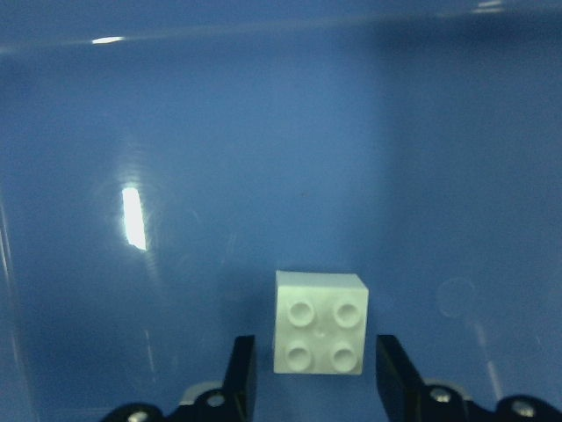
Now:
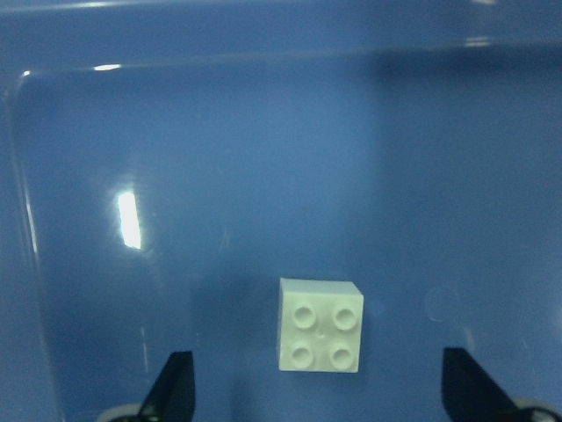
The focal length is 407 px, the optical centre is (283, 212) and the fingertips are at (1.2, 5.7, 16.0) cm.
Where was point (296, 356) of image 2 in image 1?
[292, 357]
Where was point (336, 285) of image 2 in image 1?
[338, 277]
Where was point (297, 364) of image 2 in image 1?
[293, 366]
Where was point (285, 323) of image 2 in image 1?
[280, 321]
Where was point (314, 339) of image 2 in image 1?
[313, 338]
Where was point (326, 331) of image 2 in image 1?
[326, 328]
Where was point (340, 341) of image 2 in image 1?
[342, 340]
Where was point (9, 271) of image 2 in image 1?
out of view
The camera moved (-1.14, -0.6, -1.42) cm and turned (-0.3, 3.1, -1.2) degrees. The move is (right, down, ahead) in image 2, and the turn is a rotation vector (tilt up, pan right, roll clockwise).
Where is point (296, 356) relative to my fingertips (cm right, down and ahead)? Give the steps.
Match in image 1: (292, 357)
Lens distortion: small
Corrected for the turn = (292, 357) rotated by (0.3, -3.1, 1.2) degrees = (267, 355)
Parallax in x = 267 - 296 = -29 px
Pixels from centre = 267 - 283 = -16 px
Depth = (focal length · move right - pixels from centre · move ahead) / parallax = (407 · (-1.14) - (-16) · (-1.42)) / (-29) = (-463.98 - 22.72) / (-29) = -486.7 / (-29) = 16.8 cm
Right of the camera = (x - centre x) · depth / focal length = (296 - 283) · 16.8 / 407 = 0.5 cm
Down from the camera = (y - centre y) · depth / focal length = (356 - 212) · 16.8 / 407 = 5.9 cm
Offset = (right, down, depth) - fingertips = (0.5, 5.9, 16.8) - (1.2, 5.7, 16.0) = (-0.7, 0.2, 0.8) cm
Would the fingertips close on that exact spot? maybe
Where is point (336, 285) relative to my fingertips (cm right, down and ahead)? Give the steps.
Match in image 1: (338, 277)
Lens distortion: small
Corrected for the turn = (338, 277) rotated by (0.3, -3.1, 1.2) degrees = (314, 275)
Parallax in x = 314 - 336 = -22 px
Pixels from centre = 314 - 283 = 31 px
Depth = (focal length · move right - pixels from centre · move ahead) / parallax = (407 · (-1.14) - 31 · (-1.42)) / (-22) = (-463.98 - (-44.02)) / (-22) = -419.96 / (-22) = 19.1 cm
Right of the camera = (x - centre x) · depth / focal length = (336 - 283) · 19.1 / 407 = 2.5 cm
Down from the camera = (y - centre y) · depth / focal length = (285 - 212) · 19.1 / 407 = 3.4 cm
Offset = (right, down, depth) - fingertips = (2.5, 3.4, 19.1) - (1.2, 5.7, 16.0) = (1.3, -2.3, 3.1) cm
Would the fingertips close on that exact spot? no
